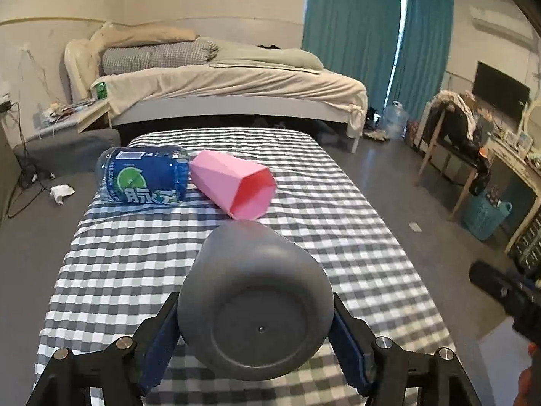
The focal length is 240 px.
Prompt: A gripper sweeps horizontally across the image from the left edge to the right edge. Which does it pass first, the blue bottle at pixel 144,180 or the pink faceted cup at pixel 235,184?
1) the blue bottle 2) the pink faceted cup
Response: 1)

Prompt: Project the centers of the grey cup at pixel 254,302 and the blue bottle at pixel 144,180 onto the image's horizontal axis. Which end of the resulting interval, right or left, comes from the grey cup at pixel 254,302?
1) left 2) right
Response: 2)

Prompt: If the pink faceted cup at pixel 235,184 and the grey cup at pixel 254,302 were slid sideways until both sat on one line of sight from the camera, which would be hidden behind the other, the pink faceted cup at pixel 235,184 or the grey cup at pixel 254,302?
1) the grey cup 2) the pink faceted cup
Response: 2)

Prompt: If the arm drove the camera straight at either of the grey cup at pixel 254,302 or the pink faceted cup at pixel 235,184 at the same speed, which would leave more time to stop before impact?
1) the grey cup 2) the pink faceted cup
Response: 2)

